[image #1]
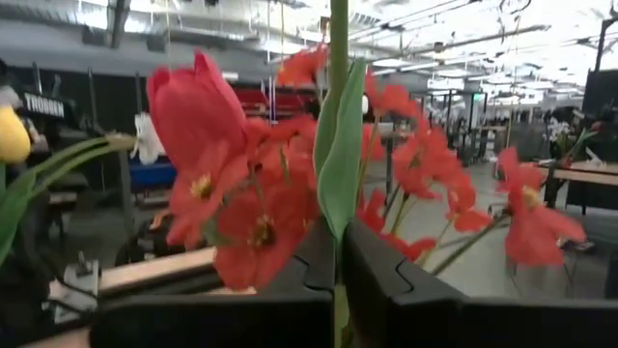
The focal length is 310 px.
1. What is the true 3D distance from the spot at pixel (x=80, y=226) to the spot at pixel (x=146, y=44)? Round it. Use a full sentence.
The distance separating the spot at pixel (x=80, y=226) and the spot at pixel (x=146, y=44) is roughly 2.9 m.
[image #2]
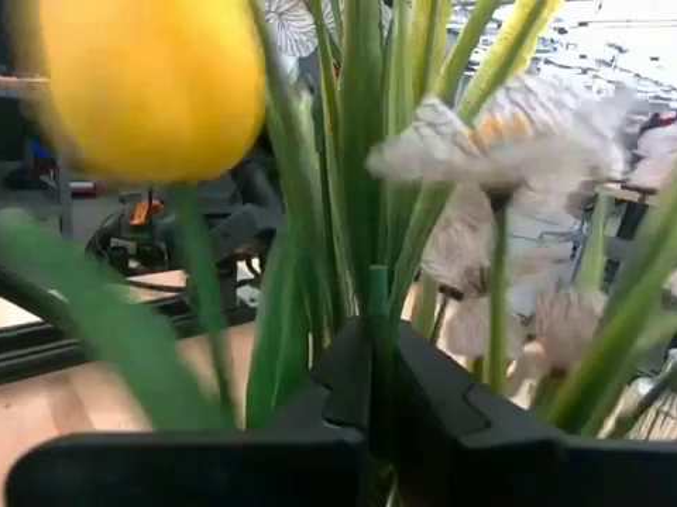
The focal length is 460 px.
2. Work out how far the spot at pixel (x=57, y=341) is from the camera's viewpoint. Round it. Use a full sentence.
Seen from the camera, the spot at pixel (x=57, y=341) lies at a depth of 0.4 m.
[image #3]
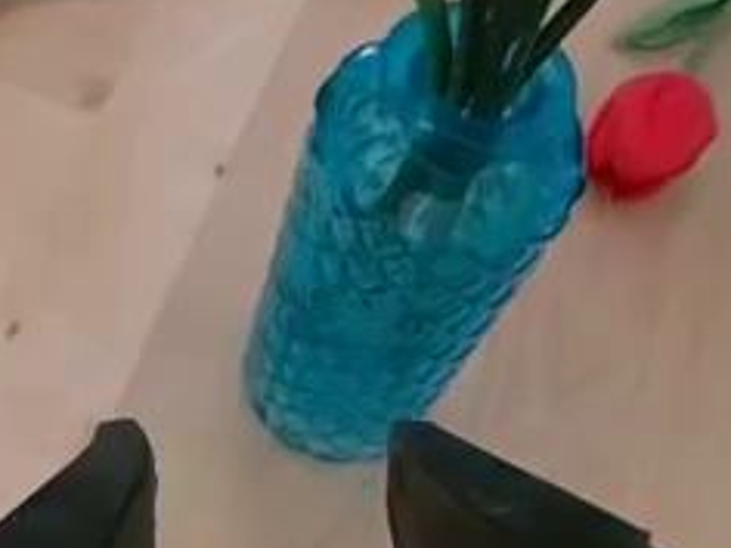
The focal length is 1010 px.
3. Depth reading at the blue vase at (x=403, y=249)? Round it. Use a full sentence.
The photo places the blue vase at (x=403, y=249) at a depth of 0.2 m.
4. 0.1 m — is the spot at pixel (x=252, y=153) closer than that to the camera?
No
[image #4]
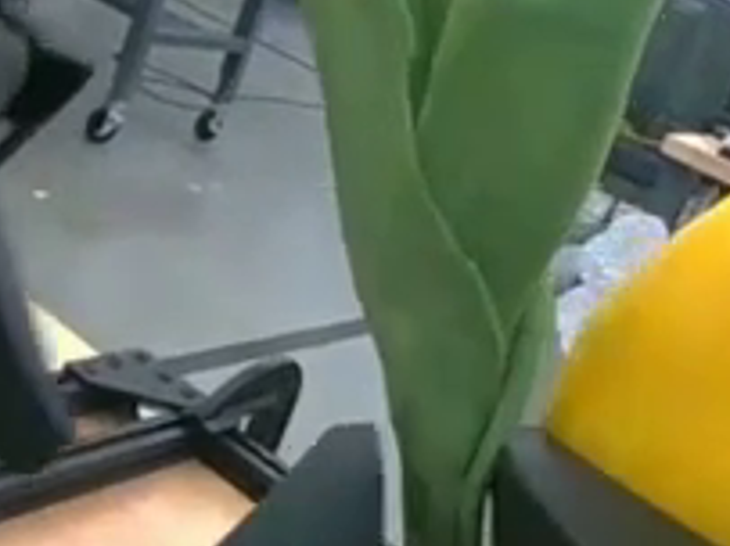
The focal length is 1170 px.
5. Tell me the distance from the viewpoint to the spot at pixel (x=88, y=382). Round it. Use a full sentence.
Measured from the camera, the spot at pixel (x=88, y=382) is 0.6 m away.
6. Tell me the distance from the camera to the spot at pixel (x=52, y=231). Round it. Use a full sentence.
Seen from the camera, the spot at pixel (x=52, y=231) lies at a depth of 2.9 m.
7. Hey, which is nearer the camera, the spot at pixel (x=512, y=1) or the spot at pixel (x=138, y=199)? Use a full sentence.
Of the spot at pixel (x=512, y=1) and the spot at pixel (x=138, y=199), the camera is closer to the spot at pixel (x=512, y=1).
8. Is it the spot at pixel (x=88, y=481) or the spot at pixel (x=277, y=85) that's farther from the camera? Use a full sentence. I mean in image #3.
Between the spot at pixel (x=88, y=481) and the spot at pixel (x=277, y=85), the one lying at greater depth is the spot at pixel (x=277, y=85).
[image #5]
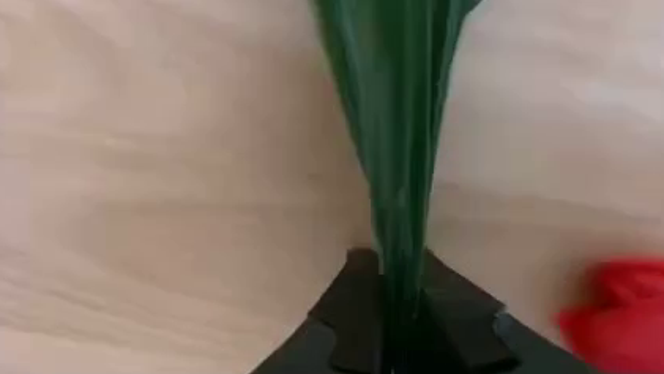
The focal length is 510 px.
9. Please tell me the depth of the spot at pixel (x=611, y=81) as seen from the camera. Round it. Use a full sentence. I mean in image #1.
Looking through the camera, the spot at pixel (x=611, y=81) is about 2.5 m away.
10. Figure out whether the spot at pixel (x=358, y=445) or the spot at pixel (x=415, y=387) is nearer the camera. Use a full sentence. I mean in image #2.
For the spot at pixel (x=415, y=387) versus the spot at pixel (x=358, y=445), closer to the camera is the spot at pixel (x=358, y=445).
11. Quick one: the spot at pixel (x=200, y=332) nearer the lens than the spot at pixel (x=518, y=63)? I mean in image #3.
No
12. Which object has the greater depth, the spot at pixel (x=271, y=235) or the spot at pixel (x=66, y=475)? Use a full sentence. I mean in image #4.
Of the spot at pixel (x=271, y=235) and the spot at pixel (x=66, y=475), the camera is farther from the spot at pixel (x=271, y=235).
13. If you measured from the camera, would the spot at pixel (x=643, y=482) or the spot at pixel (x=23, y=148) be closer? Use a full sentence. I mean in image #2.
Of the spot at pixel (x=643, y=482) and the spot at pixel (x=23, y=148), the camera is closer to the spot at pixel (x=643, y=482).
